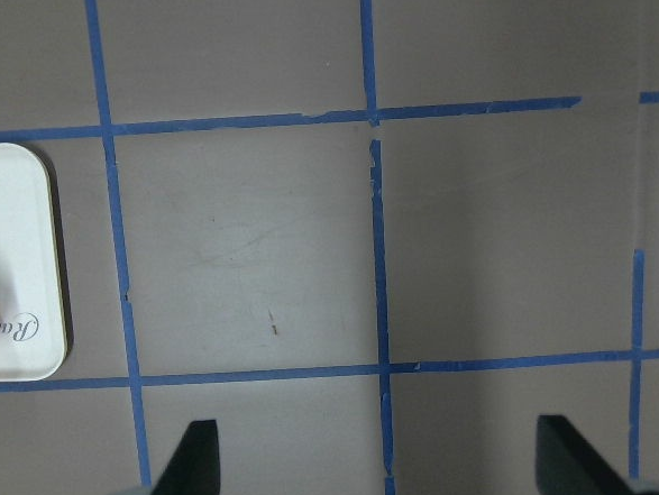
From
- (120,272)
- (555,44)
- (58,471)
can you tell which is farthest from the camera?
(58,471)

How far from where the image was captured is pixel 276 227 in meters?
0.482

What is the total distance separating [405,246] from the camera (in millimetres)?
483

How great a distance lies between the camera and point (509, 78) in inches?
18.02

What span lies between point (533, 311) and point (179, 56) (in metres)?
0.400

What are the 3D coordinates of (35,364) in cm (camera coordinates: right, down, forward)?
(-28.3, 11.2, 50.3)

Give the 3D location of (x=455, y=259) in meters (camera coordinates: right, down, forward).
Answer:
(0.117, 0.011, 0.484)

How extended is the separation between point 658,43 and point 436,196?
0.234m

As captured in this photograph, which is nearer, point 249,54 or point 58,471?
point 249,54

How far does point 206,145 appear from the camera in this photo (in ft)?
1.546

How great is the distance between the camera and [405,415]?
51.0 cm

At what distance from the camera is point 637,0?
0.445 meters

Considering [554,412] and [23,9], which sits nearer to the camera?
[23,9]

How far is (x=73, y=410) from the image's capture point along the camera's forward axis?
0.514 metres

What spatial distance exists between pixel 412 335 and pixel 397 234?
9.8cm

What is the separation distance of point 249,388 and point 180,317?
0.097 m

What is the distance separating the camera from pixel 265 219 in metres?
0.481

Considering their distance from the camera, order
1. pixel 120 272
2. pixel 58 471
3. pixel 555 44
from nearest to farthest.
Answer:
1. pixel 555 44
2. pixel 120 272
3. pixel 58 471

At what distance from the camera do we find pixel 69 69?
1.517 feet

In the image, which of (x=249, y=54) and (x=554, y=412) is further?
(x=554, y=412)

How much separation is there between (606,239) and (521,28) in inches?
8.13

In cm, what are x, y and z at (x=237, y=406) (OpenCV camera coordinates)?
(-9.0, 15.6, 51.1)

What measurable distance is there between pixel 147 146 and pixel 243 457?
12.35 inches
